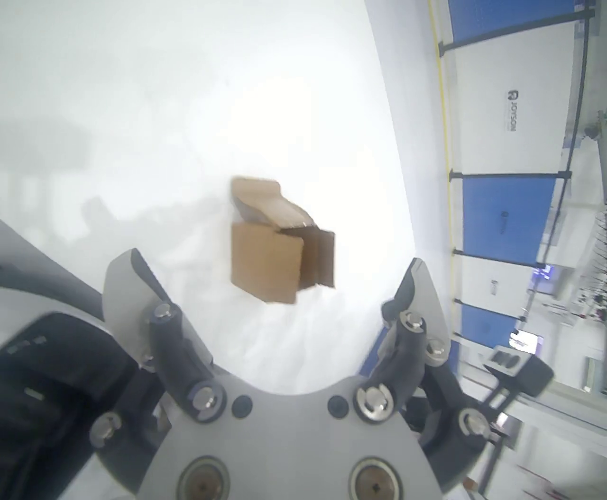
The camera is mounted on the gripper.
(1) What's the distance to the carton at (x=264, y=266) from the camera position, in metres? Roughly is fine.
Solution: 0.25 m
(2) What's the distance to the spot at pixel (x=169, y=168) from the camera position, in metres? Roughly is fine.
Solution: 0.23 m
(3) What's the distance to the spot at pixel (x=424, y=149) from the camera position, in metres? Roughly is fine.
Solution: 2.27 m
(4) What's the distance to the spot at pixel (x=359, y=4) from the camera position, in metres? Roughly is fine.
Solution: 0.37 m
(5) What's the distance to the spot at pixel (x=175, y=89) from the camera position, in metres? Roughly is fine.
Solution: 0.22 m
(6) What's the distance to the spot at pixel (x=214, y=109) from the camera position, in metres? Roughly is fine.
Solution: 0.25 m
